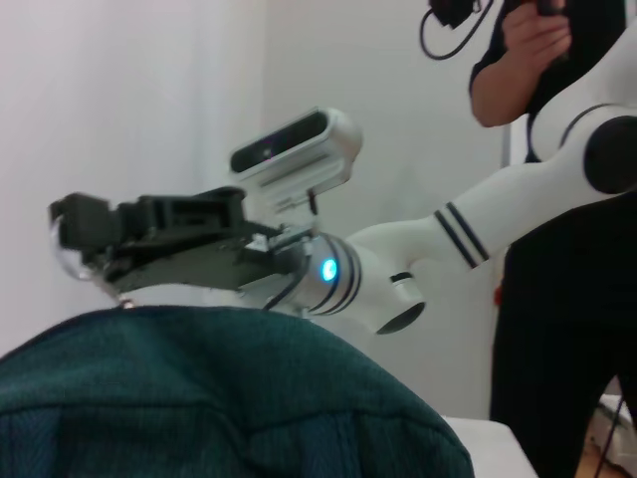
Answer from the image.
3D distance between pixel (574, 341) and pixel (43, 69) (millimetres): 843
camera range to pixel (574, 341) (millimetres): 968
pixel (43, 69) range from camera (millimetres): 667
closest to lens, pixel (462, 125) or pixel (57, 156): pixel (57, 156)
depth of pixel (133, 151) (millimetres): 884
